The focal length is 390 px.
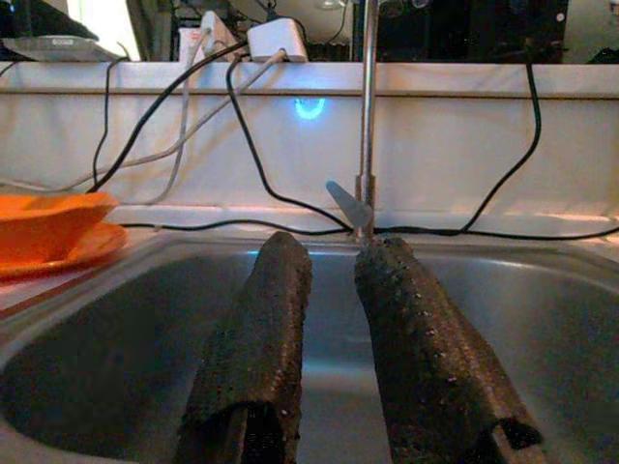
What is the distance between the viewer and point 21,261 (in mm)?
335

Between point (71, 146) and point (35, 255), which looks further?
point (71, 146)

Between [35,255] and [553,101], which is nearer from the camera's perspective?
[35,255]

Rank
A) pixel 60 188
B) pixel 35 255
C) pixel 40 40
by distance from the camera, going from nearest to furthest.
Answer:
pixel 35 255
pixel 40 40
pixel 60 188

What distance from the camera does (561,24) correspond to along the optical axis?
0.530 meters

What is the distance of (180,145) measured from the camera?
490mm

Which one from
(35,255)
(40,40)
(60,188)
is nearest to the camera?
(35,255)

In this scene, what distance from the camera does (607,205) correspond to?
1.752ft

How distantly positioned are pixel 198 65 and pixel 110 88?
13.5 centimetres

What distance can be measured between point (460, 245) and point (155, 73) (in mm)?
456

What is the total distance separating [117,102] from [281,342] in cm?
58.0

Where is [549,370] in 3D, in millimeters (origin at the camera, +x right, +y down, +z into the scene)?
(249, 150, 397)

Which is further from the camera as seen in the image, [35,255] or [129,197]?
[129,197]

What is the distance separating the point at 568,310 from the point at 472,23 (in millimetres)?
400

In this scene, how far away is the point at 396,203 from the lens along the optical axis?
0.555m

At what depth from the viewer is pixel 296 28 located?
0.480 m

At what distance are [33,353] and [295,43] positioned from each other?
0.418 meters

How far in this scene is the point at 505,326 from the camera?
43.6cm

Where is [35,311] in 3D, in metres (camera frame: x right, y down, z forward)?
(-0.191, 0.060, 0.269)

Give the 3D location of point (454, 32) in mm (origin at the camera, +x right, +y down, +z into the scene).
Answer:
(211, -281, 559)

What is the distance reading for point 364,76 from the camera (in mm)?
467

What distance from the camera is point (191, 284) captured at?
43.6cm
